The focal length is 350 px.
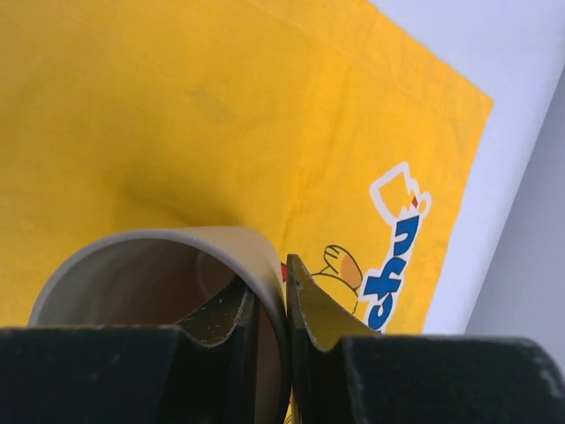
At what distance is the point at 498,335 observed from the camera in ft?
2.01

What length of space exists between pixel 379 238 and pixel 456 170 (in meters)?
0.15

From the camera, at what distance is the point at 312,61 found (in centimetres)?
24.5

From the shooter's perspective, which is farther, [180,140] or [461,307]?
[461,307]

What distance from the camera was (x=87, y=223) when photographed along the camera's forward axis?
0.18m

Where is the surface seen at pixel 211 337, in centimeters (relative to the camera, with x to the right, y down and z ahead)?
(-1.4, 2.4, 6.7)

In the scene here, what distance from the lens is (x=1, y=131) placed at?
0.15m

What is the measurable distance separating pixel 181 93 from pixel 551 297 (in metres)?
0.67

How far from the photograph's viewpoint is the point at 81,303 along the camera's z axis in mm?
125

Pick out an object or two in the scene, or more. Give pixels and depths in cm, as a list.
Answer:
- mat [177, 107]: 19.6 cm

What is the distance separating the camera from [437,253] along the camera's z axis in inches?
17.62

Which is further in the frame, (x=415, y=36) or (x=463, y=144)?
(x=463, y=144)

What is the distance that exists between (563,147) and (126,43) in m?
0.70

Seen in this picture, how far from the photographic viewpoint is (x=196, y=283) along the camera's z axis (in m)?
0.22

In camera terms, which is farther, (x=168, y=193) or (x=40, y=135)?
(x=168, y=193)

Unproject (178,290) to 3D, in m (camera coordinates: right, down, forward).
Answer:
(-0.061, 0.044, 0.202)

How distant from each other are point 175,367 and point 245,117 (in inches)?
8.03

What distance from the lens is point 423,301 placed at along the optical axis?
46.1cm
